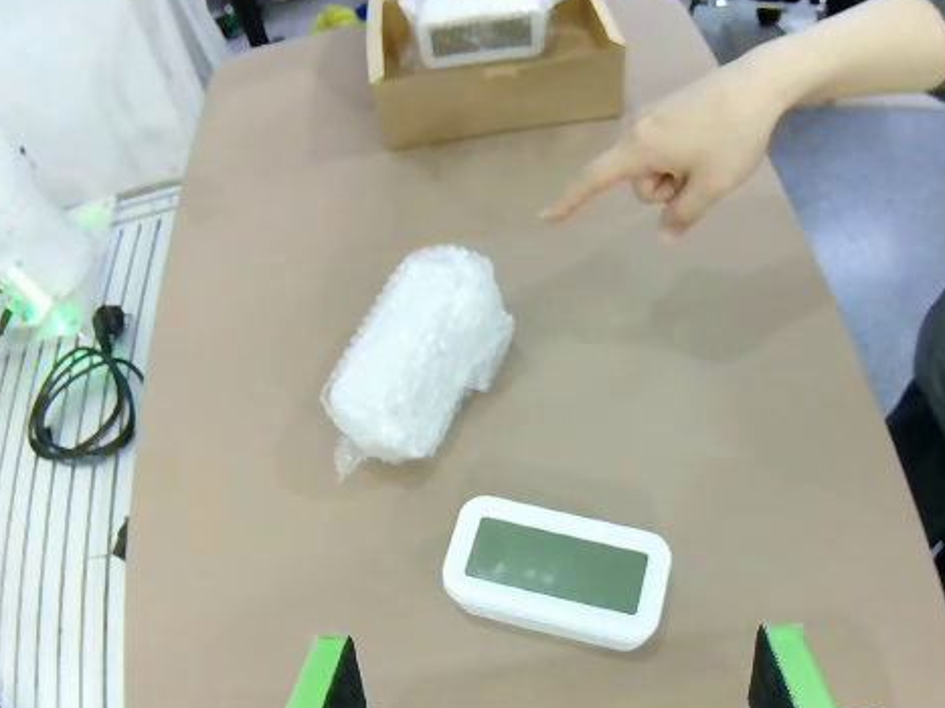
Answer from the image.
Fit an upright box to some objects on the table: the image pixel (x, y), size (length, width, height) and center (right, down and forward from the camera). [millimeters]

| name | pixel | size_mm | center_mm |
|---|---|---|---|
| bubble wrap package | [440, 328] | [156, 87, 84] | [-34, 13, 525] |

